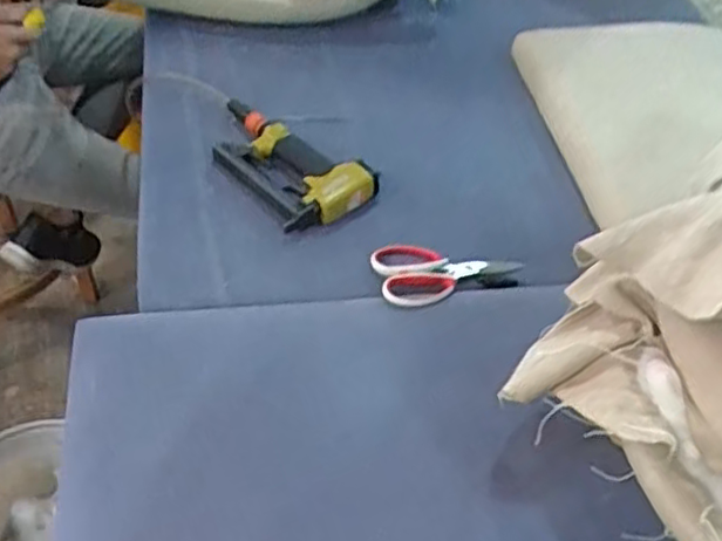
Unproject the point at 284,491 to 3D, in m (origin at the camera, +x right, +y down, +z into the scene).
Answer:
(-0.074, 0.212, 0.731)

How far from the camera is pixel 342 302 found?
34.56 inches

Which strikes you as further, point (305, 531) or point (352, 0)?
point (352, 0)

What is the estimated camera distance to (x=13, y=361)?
1694 millimetres

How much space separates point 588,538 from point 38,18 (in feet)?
3.173

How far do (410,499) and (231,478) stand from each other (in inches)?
6.86

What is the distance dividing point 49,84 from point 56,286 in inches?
20.01

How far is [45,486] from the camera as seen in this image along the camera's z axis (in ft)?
4.263

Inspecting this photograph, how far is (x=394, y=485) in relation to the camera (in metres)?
0.737

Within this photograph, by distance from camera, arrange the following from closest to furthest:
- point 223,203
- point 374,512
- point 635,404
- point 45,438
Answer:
point 635,404 → point 374,512 → point 223,203 → point 45,438

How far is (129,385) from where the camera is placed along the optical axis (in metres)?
0.779

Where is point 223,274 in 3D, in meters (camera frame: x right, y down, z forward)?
(-0.161, 0.005, 0.893)

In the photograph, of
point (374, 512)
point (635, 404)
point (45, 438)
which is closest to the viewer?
point (635, 404)

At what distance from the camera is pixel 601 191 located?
38.60 inches

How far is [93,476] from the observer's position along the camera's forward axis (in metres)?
0.721

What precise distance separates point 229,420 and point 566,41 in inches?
29.40

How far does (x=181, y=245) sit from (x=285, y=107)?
0.278 meters

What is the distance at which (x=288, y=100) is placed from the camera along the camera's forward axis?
1082 millimetres

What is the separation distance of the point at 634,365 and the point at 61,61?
1086 mm

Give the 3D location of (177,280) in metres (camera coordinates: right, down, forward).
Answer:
(-0.210, 0.011, 0.874)

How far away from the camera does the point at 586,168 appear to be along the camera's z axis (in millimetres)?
1009

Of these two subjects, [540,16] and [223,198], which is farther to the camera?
[540,16]

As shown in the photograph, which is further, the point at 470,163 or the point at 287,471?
the point at 470,163
